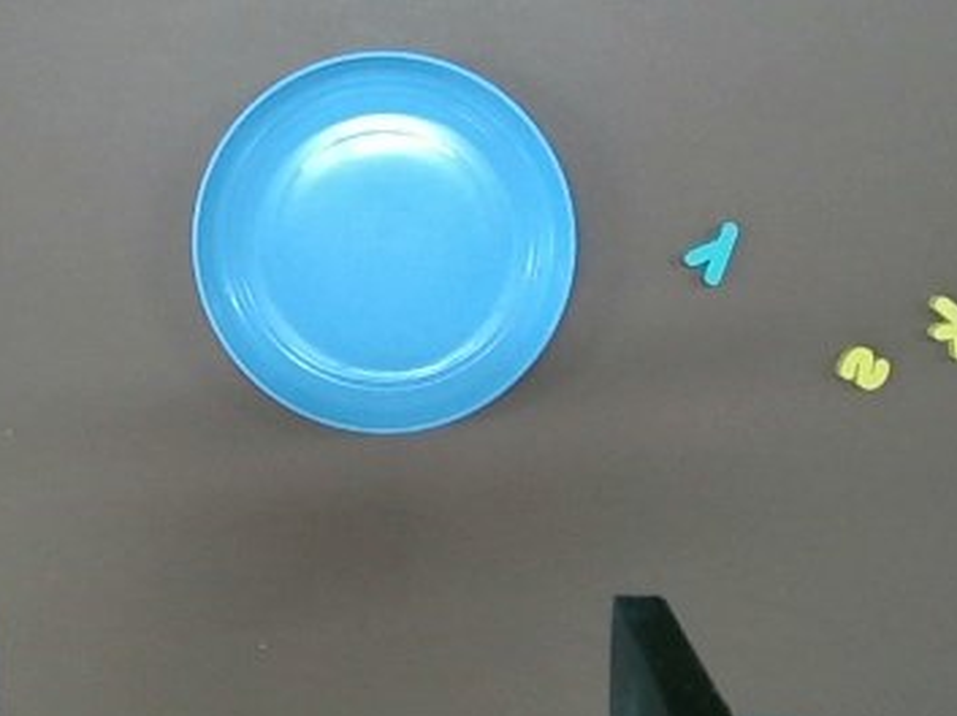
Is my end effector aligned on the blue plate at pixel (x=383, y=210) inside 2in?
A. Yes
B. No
A. Yes

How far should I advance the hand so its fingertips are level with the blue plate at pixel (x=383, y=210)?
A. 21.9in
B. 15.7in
B. 15.7in

